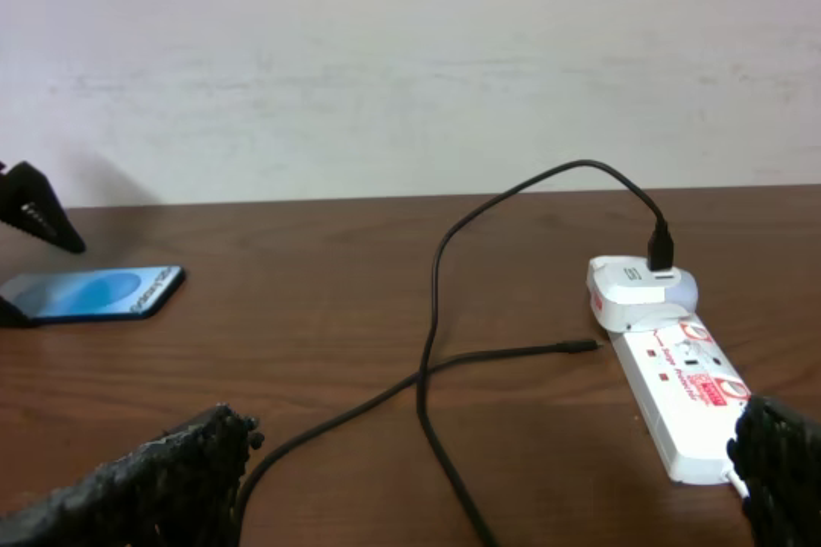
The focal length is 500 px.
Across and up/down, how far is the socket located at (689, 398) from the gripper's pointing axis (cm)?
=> The alignment correction needed for the socket located at (689, 398) in gripper coordinates is 12.2 cm right and 11.6 cm down.
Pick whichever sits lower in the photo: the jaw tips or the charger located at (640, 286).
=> The jaw tips are lower in the photo.
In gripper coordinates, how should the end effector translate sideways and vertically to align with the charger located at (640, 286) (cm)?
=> The gripper should go 11.3 cm right and 8.3 cm down.
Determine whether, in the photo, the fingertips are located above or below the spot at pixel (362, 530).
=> The fingertips appear above the spot at pixel (362, 530) in the photo.
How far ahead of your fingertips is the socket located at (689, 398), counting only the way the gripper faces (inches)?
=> 6.3 in forward.
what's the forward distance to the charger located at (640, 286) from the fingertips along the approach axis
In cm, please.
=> It's 24.2 cm.
